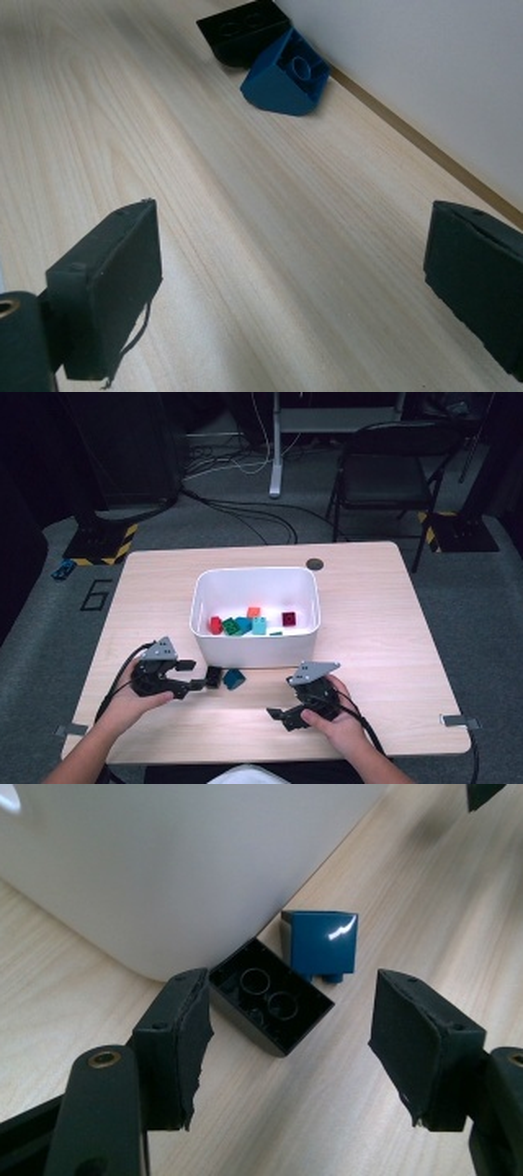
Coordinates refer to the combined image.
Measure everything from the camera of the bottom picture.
In the real scene, the small black plastic building brick located at x=272, y=998 and the dark blue sloped plastic brick located at x=321, y=943 are separated by 0.038 m, point to point.
The distance between the lens and the small black plastic building brick located at x=272, y=998 is 0.150 m.
The Euclidean distance from point x=507, y=936 to point x=388, y=1132 measures 0.145 m.
Of point x=184, y=934 and the dark blue sloped plastic brick located at x=321, y=943, nearest the camera position is point x=184, y=934.
Looking through the camera, point x=307, y=990 is about 0.154 m away.
Checking point x=64, y=904 against point x=507, y=936, the farther from the camera turns out to be point x=507, y=936.
In this image, the depth of point x=483, y=949 is roughly 0.204 m.
The distance between the lens and point x=388, y=1132 is 0.149 m.
